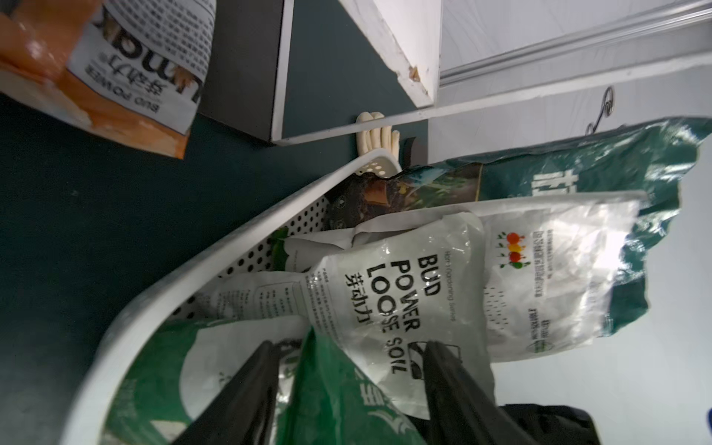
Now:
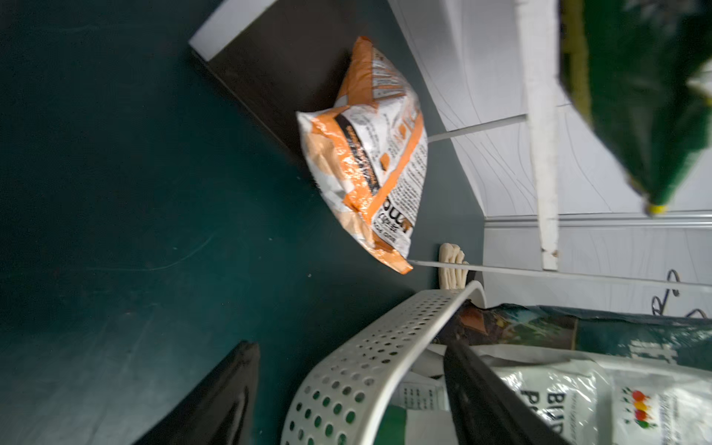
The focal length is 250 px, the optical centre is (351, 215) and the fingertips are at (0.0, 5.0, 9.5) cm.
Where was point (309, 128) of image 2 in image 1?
out of view
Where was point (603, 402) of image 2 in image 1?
[478, 252]
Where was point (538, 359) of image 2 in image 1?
[415, 224]
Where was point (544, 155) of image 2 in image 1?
out of view
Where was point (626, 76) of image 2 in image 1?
out of view
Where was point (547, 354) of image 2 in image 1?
[424, 215]
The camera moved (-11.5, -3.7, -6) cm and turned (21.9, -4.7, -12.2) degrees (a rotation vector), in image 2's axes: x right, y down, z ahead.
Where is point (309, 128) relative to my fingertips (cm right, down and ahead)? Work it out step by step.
Match in image 1: out of view, so can't triangulate
Depth ≈ 13.8 cm
Right of the camera ≈ -2.3 cm
Down from the camera ≈ -4.5 cm
From the fingertips = (right, down, depth) − fingertips = (-2.3, -4.5, 13.8) − (0.0, 5.0, 9.5) = (-2.3, -9.5, 4.3) cm
Between the fingers? no
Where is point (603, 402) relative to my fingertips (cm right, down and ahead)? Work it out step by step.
Match in image 1: (478, 252)
Lens distortion: small
Without the rotation = (478, 252) rotated by (-21.9, 4.7, 12.2) degrees = (506, 403)
Parallax in x = 506 − 603 = -97 px
Pixels from centre = 506 − 351 = 155 px
Depth = (focal length × move right − pixels from centre × move ahead) / parallax = (250 × (-11.5) − 155 × (-6)) / (-97) = (-2875 − (-930)) / (-97) = -1945 / (-97) = 20.1 cm
Right of the camera ≈ 20.3 cm
Down from the camera ≈ 14.1 cm
From the fingertips = (right, down, depth) − fingertips = (20.3, 14.1, 20.1) − (0.0, 5.0, 9.5) = (20.3, 9.1, 10.6) cm
Between the fingers? no
